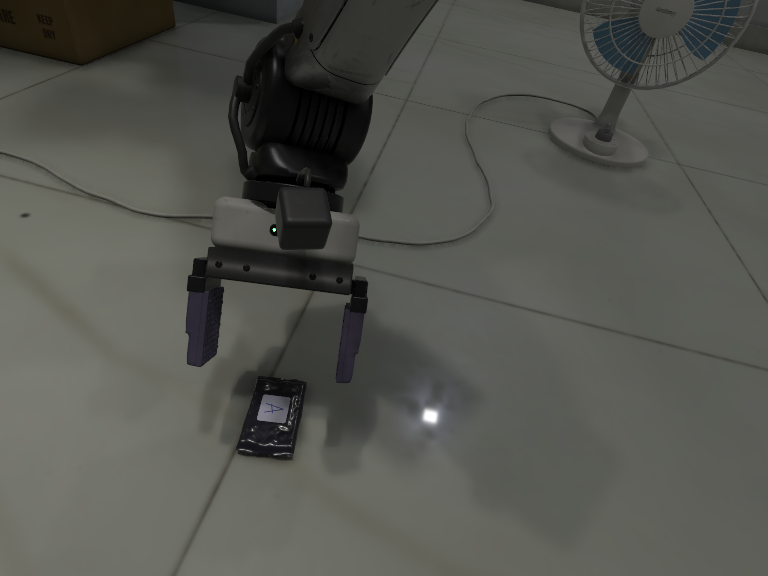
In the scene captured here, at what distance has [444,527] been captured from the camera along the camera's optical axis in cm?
36.3

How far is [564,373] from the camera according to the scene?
1.651 ft

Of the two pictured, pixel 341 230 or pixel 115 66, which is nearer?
pixel 341 230

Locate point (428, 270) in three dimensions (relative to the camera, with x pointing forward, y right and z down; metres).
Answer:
(0.599, 0.056, -0.022)

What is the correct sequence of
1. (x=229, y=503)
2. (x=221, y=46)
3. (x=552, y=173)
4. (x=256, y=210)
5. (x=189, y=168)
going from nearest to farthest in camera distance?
(x=256, y=210) → (x=229, y=503) → (x=189, y=168) → (x=552, y=173) → (x=221, y=46)

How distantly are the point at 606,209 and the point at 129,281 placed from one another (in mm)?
723

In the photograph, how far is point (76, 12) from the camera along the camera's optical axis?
0.852 meters

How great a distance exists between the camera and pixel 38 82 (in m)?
0.819

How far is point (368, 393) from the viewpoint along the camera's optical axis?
445 millimetres

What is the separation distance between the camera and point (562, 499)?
0.396m

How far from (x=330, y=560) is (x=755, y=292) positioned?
2.278 feet

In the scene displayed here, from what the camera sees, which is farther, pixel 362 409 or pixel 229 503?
pixel 362 409

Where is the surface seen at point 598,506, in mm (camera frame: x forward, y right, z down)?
(396, 180, 183)

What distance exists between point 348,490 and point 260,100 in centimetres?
29.1

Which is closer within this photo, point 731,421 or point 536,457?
point 536,457

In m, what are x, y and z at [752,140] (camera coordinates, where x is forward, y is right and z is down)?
(1.211, 0.945, -0.378)

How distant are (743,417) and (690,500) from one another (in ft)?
0.478

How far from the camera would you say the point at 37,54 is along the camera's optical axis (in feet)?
2.938

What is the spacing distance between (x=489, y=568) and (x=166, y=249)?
1.517ft

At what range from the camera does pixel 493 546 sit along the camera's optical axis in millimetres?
359

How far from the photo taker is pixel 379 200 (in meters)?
0.706

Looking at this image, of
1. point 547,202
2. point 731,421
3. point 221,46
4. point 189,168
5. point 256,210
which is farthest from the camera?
point 221,46

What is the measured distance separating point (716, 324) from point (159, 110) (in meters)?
0.910
